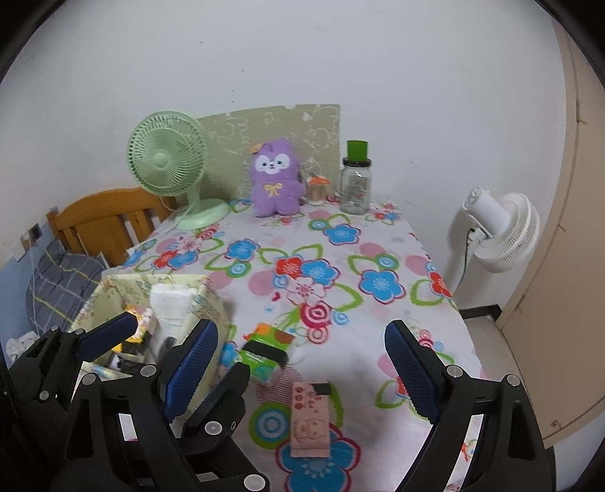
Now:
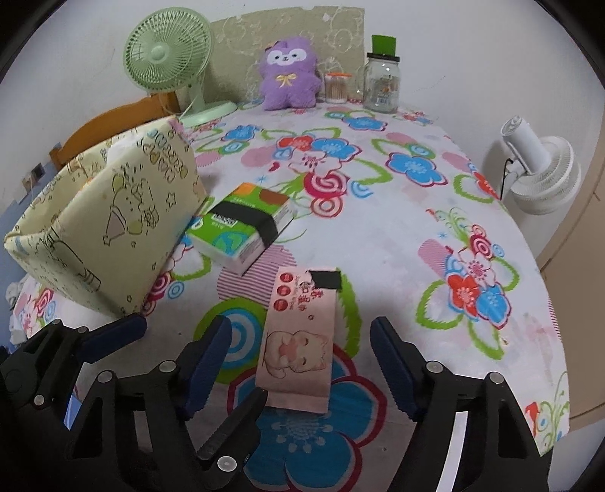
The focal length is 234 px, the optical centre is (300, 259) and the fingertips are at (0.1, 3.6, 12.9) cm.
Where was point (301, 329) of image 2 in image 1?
[311, 418]
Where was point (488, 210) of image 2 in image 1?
[437, 311]
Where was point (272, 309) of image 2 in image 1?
[294, 408]
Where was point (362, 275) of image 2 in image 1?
[342, 383]
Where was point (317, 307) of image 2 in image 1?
[318, 405]
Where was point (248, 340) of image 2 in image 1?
[282, 425]
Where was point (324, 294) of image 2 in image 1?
[322, 398]
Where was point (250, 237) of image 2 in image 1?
[274, 367]
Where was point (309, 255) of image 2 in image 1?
[311, 374]
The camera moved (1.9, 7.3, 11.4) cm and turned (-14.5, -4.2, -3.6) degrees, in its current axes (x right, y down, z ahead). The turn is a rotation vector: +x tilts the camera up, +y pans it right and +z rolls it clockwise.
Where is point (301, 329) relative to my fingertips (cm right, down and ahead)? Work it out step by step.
In image 1: (311, 418)
Lens distortion: significant, but it mostly cancels in the depth
With the camera's turn undone = (311, 418) rotated by (14.5, 4.2, 3.6) degrees = (319, 344)
Parallax in x = 319 - 301 = 18 px
Pixels from centre = 319 - 300 = 19 px
Depth = (focal length * move right - pixels from centre * move ahead) / parallax = (234 * 1.9 - 19 * 11.4) / 18 = (444.6 - 216.6) / 18 = 228 / 18 = 12.7 cm
Right of the camera = (x - centre x) * depth / focal length = (301 - 300) * 12.7 / 234 = 0.1 cm
Down from the camera = (y - centre y) * depth / focal length = (329 - 259) * 12.7 / 234 = 3.8 cm
Offset = (right, down, depth) - fingertips = (0.1, 3.8, 12.7) - (0.1, 3.6, 12.9) = (0.0, 0.2, -0.2) cm
Would closing now pinch that exact spot? yes
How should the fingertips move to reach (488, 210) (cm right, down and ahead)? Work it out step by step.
In image 1: (437, 311)
Lens distortion: too large to triangulate
Estimated depth ~ 20.0 cm
Right of the camera ~ 21.8 cm
Down from the camera ~ -5.6 cm
Offset = (right, down, depth) - fingertips = (21.8, -5.6, 20.0) - (0.1, 3.6, 12.9) = (21.7, -9.2, 7.1) cm
Would closing now pinch that exact spot? no
